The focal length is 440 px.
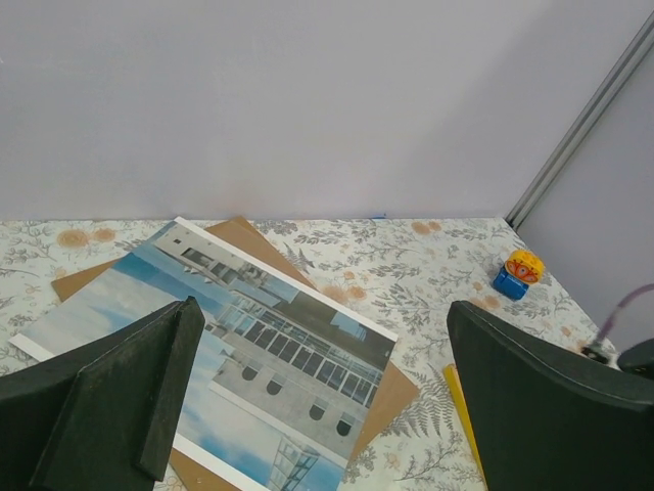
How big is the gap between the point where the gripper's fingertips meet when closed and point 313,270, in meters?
0.56

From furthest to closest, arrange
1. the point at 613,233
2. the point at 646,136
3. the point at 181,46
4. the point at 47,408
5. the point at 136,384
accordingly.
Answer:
the point at 613,233
the point at 646,136
the point at 181,46
the point at 136,384
the point at 47,408

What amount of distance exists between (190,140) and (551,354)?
0.60 metres

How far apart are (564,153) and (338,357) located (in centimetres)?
67.1

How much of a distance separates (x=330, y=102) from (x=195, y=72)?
0.652ft

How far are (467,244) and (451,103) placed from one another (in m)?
0.29

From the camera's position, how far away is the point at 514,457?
0.317ft

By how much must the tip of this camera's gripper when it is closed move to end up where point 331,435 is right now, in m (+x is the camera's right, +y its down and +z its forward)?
(0.007, 0.201, 0.360)

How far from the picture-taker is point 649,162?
787 millimetres

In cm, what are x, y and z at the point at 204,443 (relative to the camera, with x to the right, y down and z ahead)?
(-13.0, 21.1, 46.4)

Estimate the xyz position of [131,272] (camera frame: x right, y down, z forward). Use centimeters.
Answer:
(-26.8, 3.7, 59.9)

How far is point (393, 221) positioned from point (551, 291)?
33.7cm

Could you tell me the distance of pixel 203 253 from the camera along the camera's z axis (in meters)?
0.67

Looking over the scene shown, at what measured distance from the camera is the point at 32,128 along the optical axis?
53.5cm

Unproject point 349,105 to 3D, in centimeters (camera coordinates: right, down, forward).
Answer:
(3.5, -21.3, 67.3)

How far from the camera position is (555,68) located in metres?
0.76

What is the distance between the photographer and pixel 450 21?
630 mm

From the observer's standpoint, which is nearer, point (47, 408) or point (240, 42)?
point (47, 408)

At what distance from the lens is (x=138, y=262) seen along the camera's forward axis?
24.30 inches

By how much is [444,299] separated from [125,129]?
0.55 m

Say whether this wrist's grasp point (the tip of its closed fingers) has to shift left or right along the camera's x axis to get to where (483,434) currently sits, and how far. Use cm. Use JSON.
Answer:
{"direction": "right", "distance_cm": 4.3}

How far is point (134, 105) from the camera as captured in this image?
0.56 metres

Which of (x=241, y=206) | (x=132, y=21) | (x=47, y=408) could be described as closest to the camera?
(x=47, y=408)

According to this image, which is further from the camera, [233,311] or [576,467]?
[233,311]

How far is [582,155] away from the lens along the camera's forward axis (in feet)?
2.93

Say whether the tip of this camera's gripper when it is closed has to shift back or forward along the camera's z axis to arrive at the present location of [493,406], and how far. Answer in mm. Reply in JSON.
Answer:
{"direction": "back", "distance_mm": 39}
